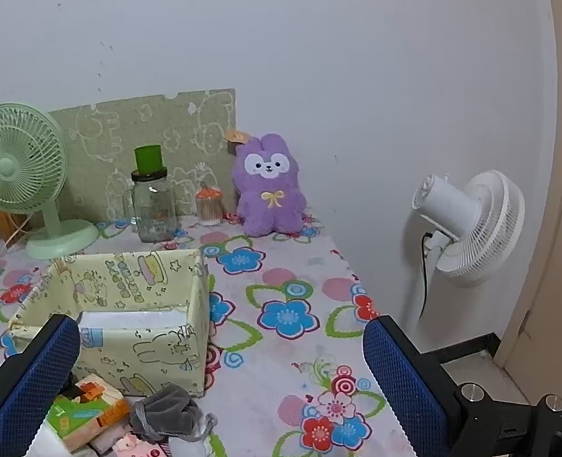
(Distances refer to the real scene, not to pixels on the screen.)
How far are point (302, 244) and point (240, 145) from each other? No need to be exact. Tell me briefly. Roughly 256 millimetres in a straight line.
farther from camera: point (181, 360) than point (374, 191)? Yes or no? No
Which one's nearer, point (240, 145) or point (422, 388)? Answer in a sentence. That would be point (422, 388).
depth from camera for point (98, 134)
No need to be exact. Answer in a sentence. It's 676 millimetres away.
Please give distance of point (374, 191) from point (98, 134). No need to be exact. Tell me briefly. 682 millimetres
